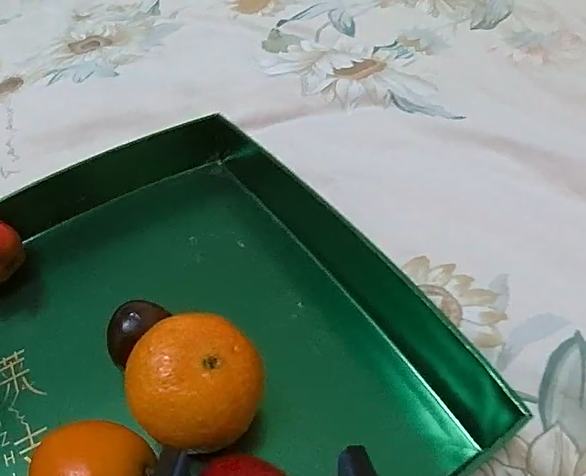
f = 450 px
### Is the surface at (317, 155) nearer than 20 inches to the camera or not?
yes

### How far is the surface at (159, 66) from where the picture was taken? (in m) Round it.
0.36

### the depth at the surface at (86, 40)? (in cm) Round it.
43

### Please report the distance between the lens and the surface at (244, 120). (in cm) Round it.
28

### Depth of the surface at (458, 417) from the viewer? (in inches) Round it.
6

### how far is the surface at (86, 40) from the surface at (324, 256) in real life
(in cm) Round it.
41

